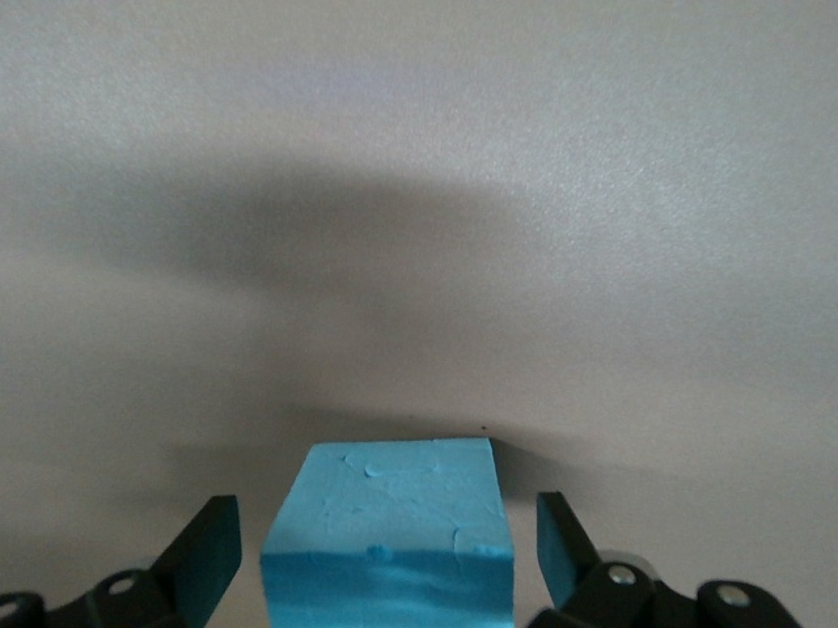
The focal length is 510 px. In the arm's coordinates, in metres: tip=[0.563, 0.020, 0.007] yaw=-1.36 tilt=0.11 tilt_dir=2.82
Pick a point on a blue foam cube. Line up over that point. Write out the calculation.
Blue foam cube: at (386, 550)
Spot straight below the gripper: (388, 500)
Error right in the image ≈ 0.005 m
Error up in the image ≈ 0.017 m (measured parallel to the ground, though from here the point appears below the landing spot)
Image right, in the arm's axes = (cos(yaw), sin(yaw)) = (cos(-1.36), sin(-1.36)) = (0.209, -0.978)
Image up, in the arm's axes = (-sin(yaw), cos(yaw)) = (0.978, 0.209)
Move = error right × image right + error up × image up = 0.005 × (0.209, -0.978) + 0.017 × (0.978, 0.209) = (0.018, -0.001) m
Target = tip + move = (0.563, 0.020) + (0.018, -0.001) = (0.581, 0.019) m
Length of the move = √(0.018² + (-0.001)²) = 0.018 m
Lined up to begin with (within 0.02 m)? 0.018 < 0.02, so yes
